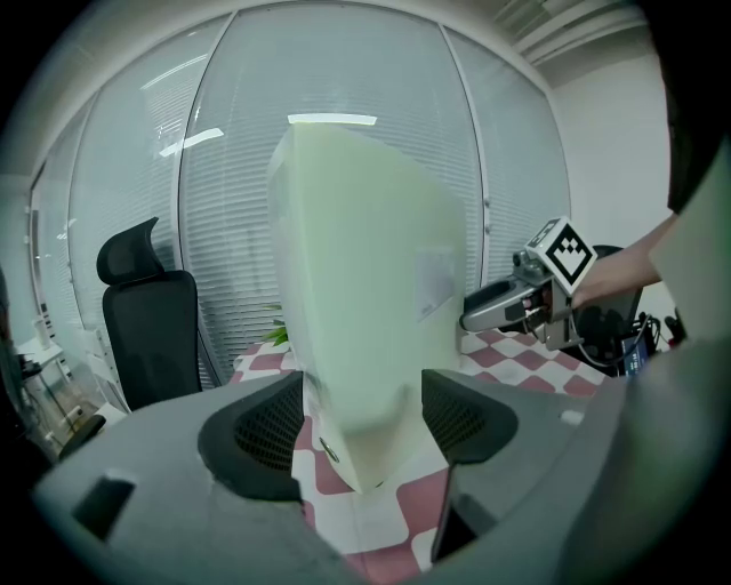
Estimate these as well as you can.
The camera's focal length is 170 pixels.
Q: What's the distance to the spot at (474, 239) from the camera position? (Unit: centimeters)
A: 60.8
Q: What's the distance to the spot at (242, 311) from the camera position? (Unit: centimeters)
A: 49.3
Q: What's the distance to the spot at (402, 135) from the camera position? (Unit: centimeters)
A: 46.3
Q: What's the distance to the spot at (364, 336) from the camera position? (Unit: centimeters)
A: 7.8
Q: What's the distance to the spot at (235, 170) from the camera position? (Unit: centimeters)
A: 38.5
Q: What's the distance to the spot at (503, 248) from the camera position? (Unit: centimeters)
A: 64.2
